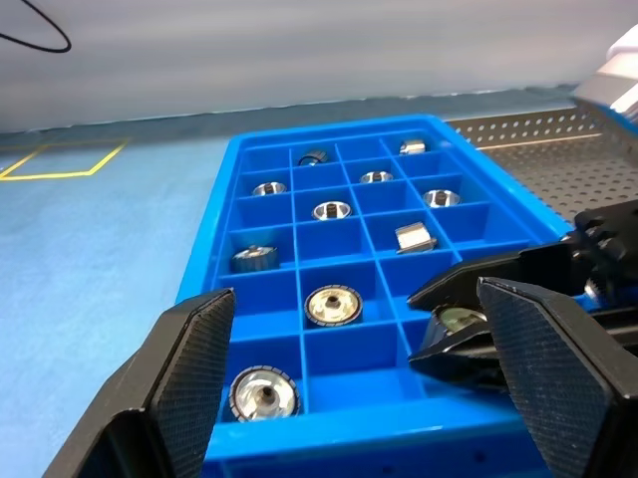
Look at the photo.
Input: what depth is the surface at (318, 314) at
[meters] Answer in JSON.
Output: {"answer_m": 0.225}
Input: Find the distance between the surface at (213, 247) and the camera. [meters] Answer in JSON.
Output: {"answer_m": 0.243}
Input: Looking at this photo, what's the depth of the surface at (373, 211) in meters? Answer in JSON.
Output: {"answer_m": 0.336}
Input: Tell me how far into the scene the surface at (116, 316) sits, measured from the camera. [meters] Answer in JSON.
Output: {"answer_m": 0.285}
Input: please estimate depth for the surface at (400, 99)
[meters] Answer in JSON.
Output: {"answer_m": 0.693}
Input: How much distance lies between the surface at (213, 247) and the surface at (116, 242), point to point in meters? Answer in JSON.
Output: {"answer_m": 0.178}
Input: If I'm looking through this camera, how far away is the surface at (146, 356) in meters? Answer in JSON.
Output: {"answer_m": 0.071}
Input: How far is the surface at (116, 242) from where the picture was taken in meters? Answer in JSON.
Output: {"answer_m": 0.368}
